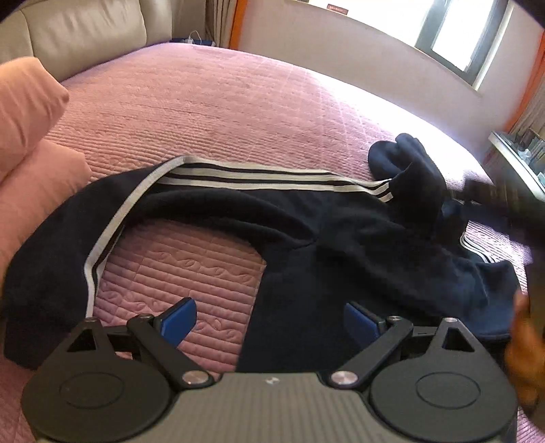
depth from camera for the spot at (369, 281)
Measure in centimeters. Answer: 29.6 centimeters
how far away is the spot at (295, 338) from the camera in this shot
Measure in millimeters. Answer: 234 millimeters
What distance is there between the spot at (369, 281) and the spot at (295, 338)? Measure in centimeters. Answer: 12.5 centimeters
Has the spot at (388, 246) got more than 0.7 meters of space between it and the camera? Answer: no
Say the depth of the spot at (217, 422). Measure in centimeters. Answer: 4.8 centimeters
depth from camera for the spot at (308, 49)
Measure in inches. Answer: 56.7 inches
